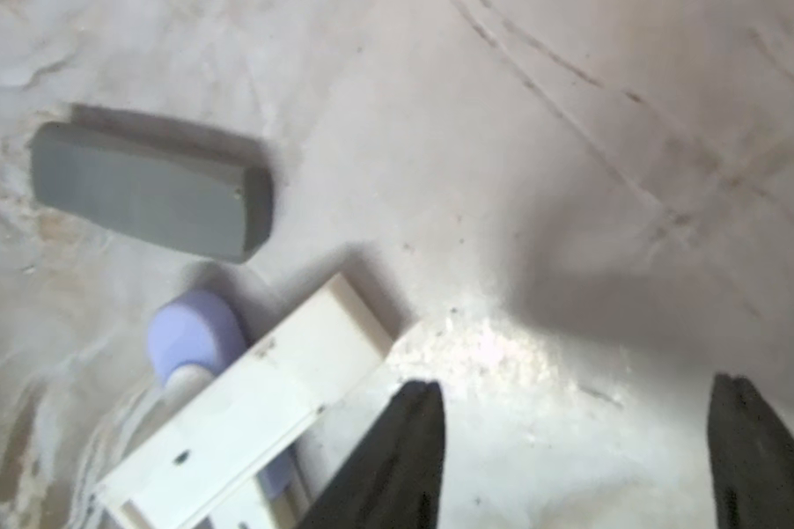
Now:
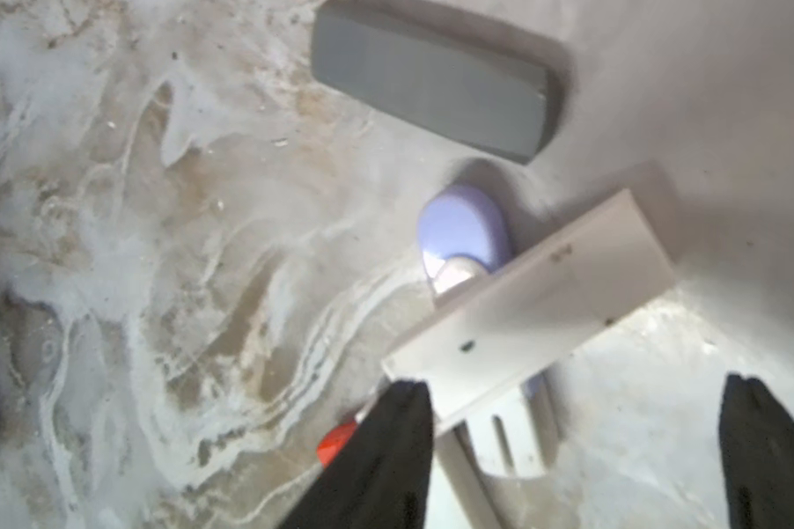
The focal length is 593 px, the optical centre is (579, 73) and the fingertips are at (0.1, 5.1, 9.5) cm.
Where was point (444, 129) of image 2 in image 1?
[161, 239]
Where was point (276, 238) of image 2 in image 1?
[36, 369]
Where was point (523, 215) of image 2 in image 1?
[257, 311]
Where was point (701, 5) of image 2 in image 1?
[376, 92]
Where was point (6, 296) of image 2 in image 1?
out of view
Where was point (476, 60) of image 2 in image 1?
[180, 168]
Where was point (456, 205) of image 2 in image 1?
[180, 314]
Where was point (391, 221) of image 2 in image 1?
[139, 335]
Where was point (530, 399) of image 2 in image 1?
[271, 499]
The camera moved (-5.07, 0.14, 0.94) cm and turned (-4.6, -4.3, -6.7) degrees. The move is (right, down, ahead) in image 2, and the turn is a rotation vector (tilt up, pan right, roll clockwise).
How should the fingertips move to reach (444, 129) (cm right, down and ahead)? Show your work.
Same point in image 1: (161, 239)
Lens distortion: small
With the camera's turn undone = (161, 239) rotated by (4.6, 4.3, 6.7) degrees = (217, 138)
Shift in x = 217 - 444 = -227 px
Pixels from centre = 217 - 579 = -362 px
Depth = (focal length * move right - pixels from centre * move ahead) / shift = (593 * (-5.07) - (-362) * 0.94) / (-227) = (-3006.51 - (-340.28)) / (-227) = -2666.23 / (-227) = 11.7 cm
Right of the camera = (x - centre x) * depth / focal length = (444 - 579) * 11.7 / 593 = -2.7 cm
Down from the camera = (y - centre y) * depth / focal length = (129 - 73) * 11.7 / 593 = 1.1 cm
Offset = (right, down, depth) - fingertips = (-2.7, 1.1, 11.7) - (0.1, 5.1, 9.5) = (-2.8, -4.0, 2.2) cm
Would the fingertips close on that exact spot? no
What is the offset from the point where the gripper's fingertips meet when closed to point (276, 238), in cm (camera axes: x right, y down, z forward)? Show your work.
Same point in image 1: (36, 369)
Lens distortion: small
With the camera's turn undone = (36, 369) rotated by (4.6, 4.3, 6.7) degrees = (102, 240)
Shift in x = 102 - 276 = -174 px
Pixels from centre = 102 - 579 = -477 px
Depth = (focal length * move right - pixels from centre * move ahead) / shift = (593 * (-5.07) - (-477) * 0.94) / (-174) = (-3006.51 - (-448.38)) / (-174) = -2558.13 / (-174) = 14.7 cm
Right of the camera ≈ -7.5 cm
Down from the camera ≈ 3.8 cm
Offset = (right, down, depth) - fingertips = (-7.5, 3.8, 14.7) - (0.1, 5.1, 9.5) = (-7.6, -1.3, 5.2) cm
Would the fingertips close on that exact spot? no
